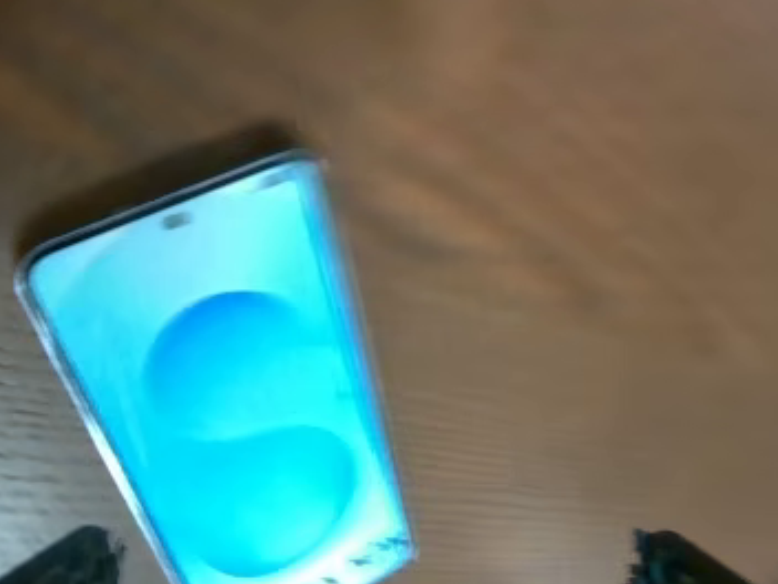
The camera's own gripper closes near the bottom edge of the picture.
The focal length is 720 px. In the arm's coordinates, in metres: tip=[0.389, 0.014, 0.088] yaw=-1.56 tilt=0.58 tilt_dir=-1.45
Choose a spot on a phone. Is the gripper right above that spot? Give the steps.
Phone: at (186, 297)
Going straight down, the gripper lands at: (155, 333)
Error right in the picture ~ 0.008 m
Error up in the picture ~ 0.007 m
Picture right, in the arm's axes = (cos(yaw), sin(yaw)) = (cos(-1.56), sin(-1.56)) = (0.011, -1.000)
Picture up, in the arm's axes = (-sin(yaw), cos(yaw)) = (1.000, 0.011)
Move = error right * picture right + error up * picture up = 0.008 * (0.011, -1.000) + 0.007 * (1.000, 0.011) = (0.007, -0.008) m
New position = tip + move = (0.389, 0.014) + (0.007, -0.008) = (0.396, 0.006) m
Distance to move = sqrt(0.007**2 + (-0.008)**2) = 0.011 m
Lined up (within 0.02 m)? 0.011 < 0.02, so yes
